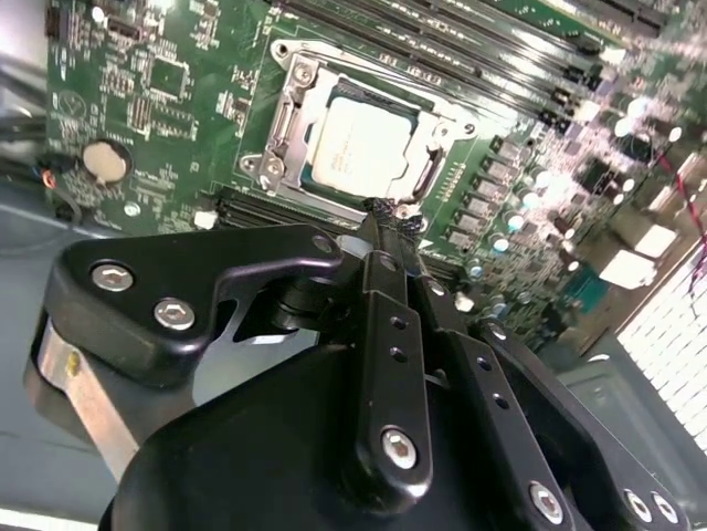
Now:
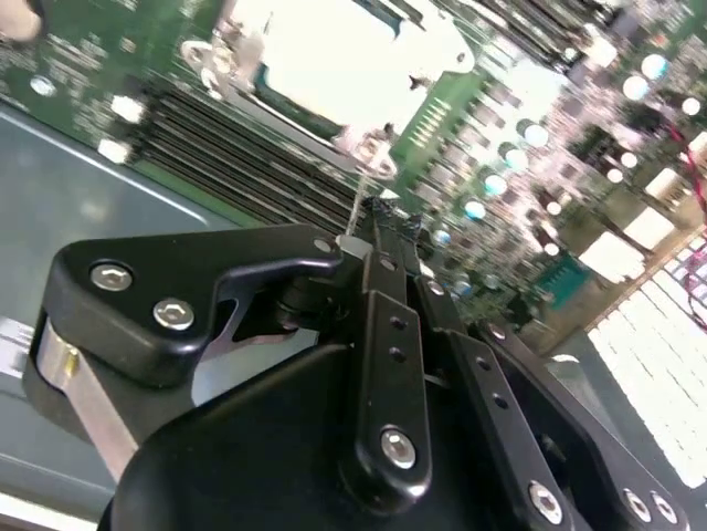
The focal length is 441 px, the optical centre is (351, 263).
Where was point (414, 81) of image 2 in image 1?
[432, 153]
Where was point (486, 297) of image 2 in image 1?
[521, 310]
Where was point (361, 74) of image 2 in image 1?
[389, 158]
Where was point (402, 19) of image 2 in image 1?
[418, 111]
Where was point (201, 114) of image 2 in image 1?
[259, 209]
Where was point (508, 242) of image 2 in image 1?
[534, 264]
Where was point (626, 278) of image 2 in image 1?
[643, 284]
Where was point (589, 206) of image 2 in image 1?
[600, 223]
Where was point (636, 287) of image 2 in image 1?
[656, 290]
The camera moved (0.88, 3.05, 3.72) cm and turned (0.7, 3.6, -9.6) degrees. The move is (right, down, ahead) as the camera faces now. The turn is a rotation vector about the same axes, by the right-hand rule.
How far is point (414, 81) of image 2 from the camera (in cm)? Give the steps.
In image 1: (432, 153)
Lens distortion: small
Without the rotation = (432, 153) rotated by (-0.7, -3.6, 9.6) degrees = (420, 172)
Shift in y = 172 − 81 = 91 px
Pixels from centre = 172 − 263 = -91 px
Depth = (focal length × move down − pixels from centre × move ahead) / shift = (441 × 3.05 − (-91) × 3.72) / 91 = (1345.05 − (-338.52)) / 91 = 1683.57 / 91 = 18.5 cm
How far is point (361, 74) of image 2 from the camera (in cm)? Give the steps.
In image 1: (389, 158)
Lens distortion: small
Without the rotation = (389, 158) rotated by (-0.7, -3.6, 9.6) degrees = (378, 170)
Shift in y = 170 − 74 = 96 px
Pixels from centre = 170 − 263 = -93 px
Depth = (focal length × move down − pixels from centre × move ahead) / shift = (441 × 3.05 − (-93) × 3.72) / 96 = (1345.05 − (-345.96)) / 96 = 1691.01 / 96 = 17.6 cm
